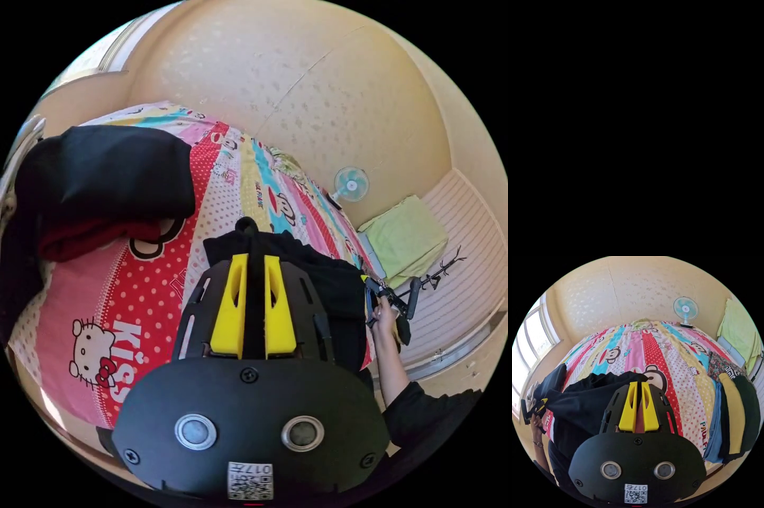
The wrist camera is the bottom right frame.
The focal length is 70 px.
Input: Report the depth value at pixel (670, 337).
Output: Approx. 59.5 centimetres.
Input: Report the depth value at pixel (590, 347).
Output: Approx. 73.9 centimetres.
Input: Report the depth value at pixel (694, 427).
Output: Approx. 19.6 centimetres.
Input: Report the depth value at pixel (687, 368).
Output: Approx. 35.4 centimetres.
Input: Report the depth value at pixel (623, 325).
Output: Approx. 110.3 centimetres.
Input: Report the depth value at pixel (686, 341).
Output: Approx. 53.4 centimetres.
